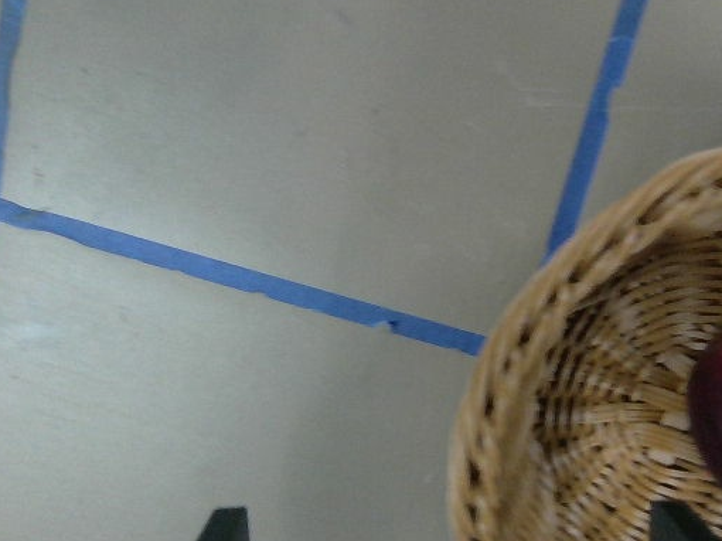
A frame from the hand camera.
<question>How distant is the spot at pixel (351, 479) from the spot at pixel (172, 187)?
A. 8.6 centimeters B. 14.9 centimeters C. 2.8 centimeters D. 4.9 centimeters</question>
<answer>B.</answer>
<question>At what distance from the camera does the spot at pixel (351, 479) appear?
A. 11.2 centimeters B. 48.1 centimeters C. 18.2 centimeters D. 29.6 centimeters</question>
<answer>D.</answer>
<question>How distant is the spot at pixel (10, 459) from the spot at pixel (225, 401)?
A. 25.9 centimeters B. 6.8 centimeters C. 16.6 centimeters D. 10.6 centimeters</question>
<answer>D.</answer>
<question>How far is the spot at pixel (225, 401) from where the picture was taken?
A. 19.9 centimeters B. 13.5 centimeters C. 9.1 centimeters D. 29.4 centimeters</question>
<answer>D.</answer>
<question>please estimate depth for the spot at pixel (717, 330)
A. 68.2 centimeters B. 42.4 centimeters C. 26.3 centimeters D. 109.8 centimeters</question>
<answer>C.</answer>
